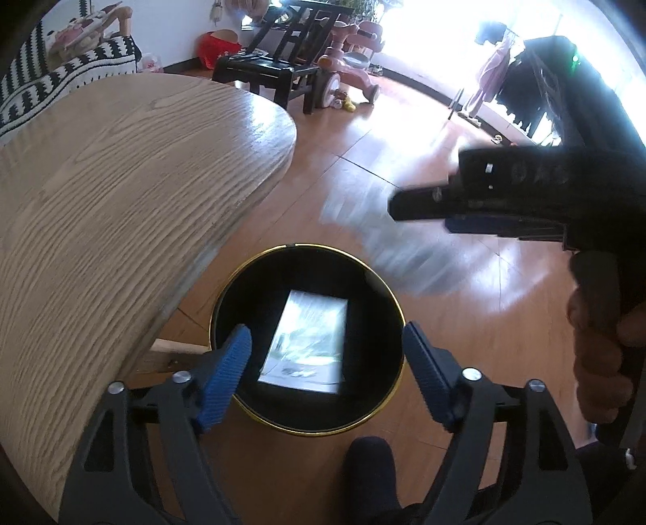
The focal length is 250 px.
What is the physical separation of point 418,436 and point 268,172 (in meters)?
0.62

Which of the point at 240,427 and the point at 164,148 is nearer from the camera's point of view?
the point at 164,148

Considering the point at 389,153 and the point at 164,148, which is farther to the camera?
the point at 389,153

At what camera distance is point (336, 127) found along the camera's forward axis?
110.5 cm

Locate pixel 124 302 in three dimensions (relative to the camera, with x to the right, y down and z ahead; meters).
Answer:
(-0.080, 0.016, 0.075)

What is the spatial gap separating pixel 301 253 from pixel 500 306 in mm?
801

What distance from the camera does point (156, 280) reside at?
0.276 feet

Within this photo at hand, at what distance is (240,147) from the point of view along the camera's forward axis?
0.14 m

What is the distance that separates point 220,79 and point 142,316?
1210mm

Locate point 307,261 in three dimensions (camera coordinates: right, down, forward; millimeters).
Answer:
(-25, 0, 367)

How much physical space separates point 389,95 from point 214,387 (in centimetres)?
233.3

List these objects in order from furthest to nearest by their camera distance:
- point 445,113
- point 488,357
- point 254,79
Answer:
1. point 445,113
2. point 254,79
3. point 488,357

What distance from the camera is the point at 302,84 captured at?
92.4 cm

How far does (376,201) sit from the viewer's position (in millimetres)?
843

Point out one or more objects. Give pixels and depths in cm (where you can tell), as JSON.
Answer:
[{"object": "bin", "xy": [307, 259], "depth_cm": 36.1}, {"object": "wooden table", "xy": [121, 202], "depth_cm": 9.7}, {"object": "flat packet", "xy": [307, 339]}]

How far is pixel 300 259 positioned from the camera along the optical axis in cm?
35.8

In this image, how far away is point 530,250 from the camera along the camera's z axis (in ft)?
3.35

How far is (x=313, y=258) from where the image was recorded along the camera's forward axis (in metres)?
0.36
